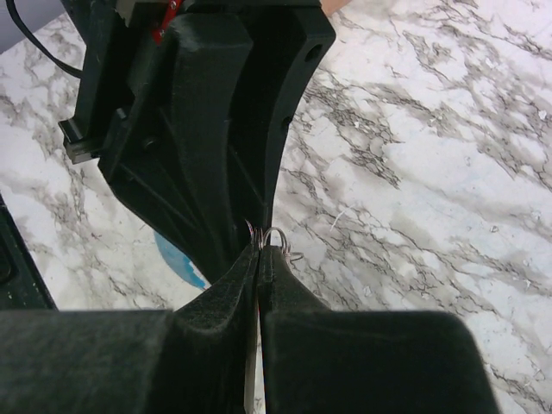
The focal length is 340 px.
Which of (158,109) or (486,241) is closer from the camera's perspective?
(158,109)

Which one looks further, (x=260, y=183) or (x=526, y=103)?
(x=526, y=103)

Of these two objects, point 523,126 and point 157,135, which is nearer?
point 157,135

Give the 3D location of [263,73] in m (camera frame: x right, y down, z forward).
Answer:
(-0.005, -0.051, 0.127)

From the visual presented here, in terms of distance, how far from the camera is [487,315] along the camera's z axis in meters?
0.319

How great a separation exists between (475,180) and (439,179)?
3.8 centimetres

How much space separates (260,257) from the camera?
0.410 ft

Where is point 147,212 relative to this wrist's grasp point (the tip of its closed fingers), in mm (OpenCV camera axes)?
(-53, -16, 8)

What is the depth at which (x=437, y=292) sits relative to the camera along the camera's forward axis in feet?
1.086

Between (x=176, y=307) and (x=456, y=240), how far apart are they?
0.300 metres

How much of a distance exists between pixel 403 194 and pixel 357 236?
6.9cm

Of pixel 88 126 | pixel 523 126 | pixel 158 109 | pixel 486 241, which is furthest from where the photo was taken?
pixel 523 126

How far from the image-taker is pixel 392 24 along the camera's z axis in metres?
0.443

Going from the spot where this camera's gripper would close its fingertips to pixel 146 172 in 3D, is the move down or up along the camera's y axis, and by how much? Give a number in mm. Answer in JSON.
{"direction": "up", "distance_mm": 33}

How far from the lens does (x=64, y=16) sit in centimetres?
52.6

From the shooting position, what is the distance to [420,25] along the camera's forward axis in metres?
0.437

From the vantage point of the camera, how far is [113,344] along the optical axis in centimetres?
3.2

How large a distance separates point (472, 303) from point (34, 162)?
54.3 cm

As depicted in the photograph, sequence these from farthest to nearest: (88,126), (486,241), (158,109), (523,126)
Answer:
(523,126)
(486,241)
(88,126)
(158,109)

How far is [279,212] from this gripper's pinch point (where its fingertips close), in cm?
23.0

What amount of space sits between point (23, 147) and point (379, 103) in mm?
471

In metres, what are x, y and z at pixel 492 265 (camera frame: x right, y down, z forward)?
(0.212, 0.056, 0.333)

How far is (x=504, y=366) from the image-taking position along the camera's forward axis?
0.997 feet

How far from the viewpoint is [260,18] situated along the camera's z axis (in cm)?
11.0

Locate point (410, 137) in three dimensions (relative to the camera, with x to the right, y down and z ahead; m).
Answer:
(0.153, -0.081, 0.388)

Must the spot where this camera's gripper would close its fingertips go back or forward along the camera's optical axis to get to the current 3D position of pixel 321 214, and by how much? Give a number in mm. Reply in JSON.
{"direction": "forward", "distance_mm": 222}

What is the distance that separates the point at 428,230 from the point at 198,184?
29.7cm
